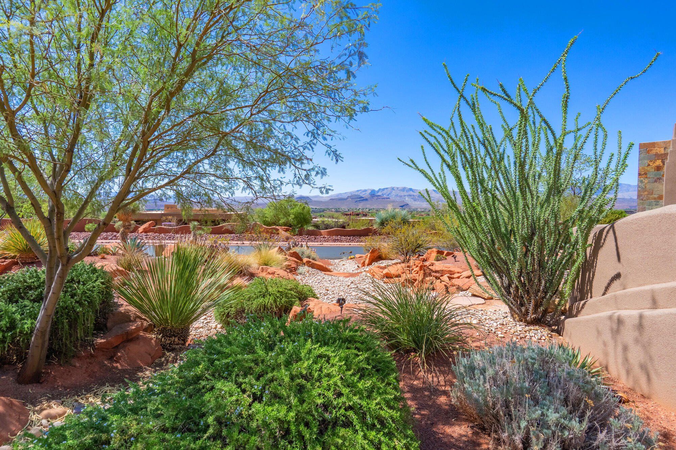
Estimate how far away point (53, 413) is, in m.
2.075
